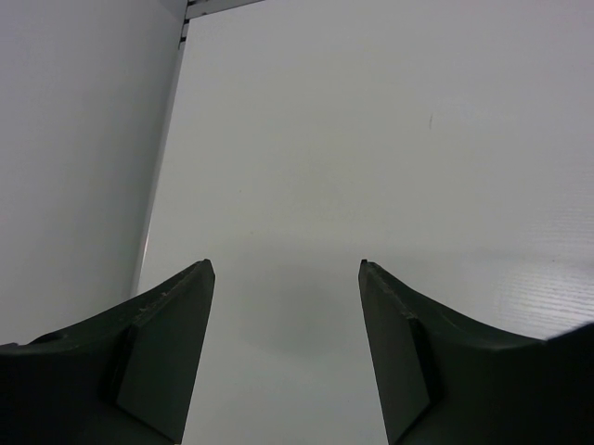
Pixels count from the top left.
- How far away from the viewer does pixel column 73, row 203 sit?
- 0.487m
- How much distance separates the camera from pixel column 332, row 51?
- 0.400m
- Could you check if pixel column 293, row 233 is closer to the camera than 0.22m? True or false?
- false
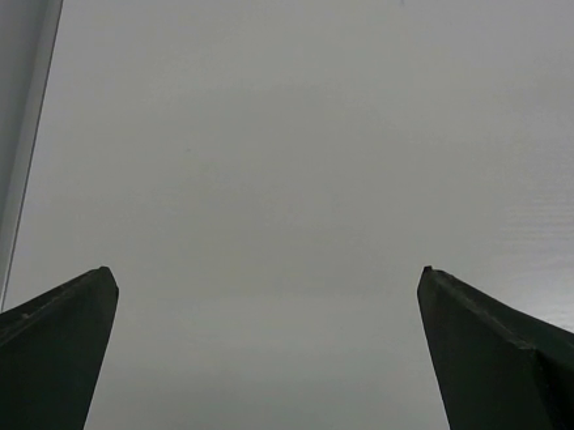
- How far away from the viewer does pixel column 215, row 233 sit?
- 0.391m
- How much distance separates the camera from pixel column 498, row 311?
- 0.105m
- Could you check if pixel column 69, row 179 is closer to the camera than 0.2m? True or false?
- false
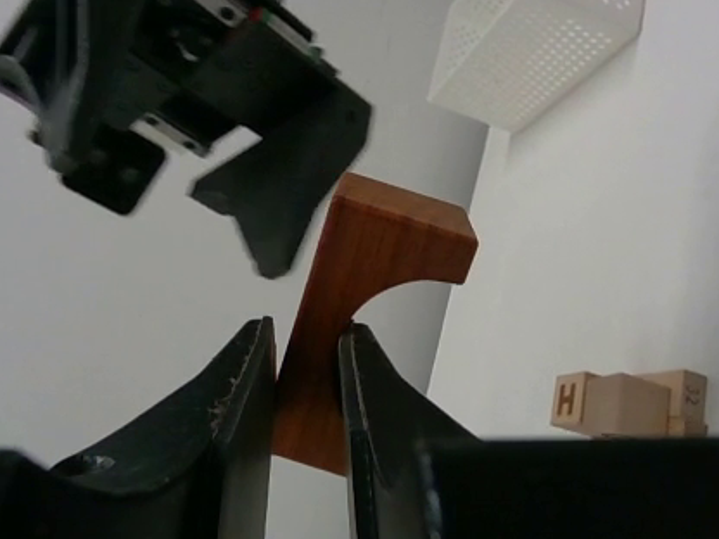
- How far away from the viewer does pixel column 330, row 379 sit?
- 0.140m
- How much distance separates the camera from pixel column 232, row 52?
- 0.242m
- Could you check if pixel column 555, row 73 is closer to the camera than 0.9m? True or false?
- true
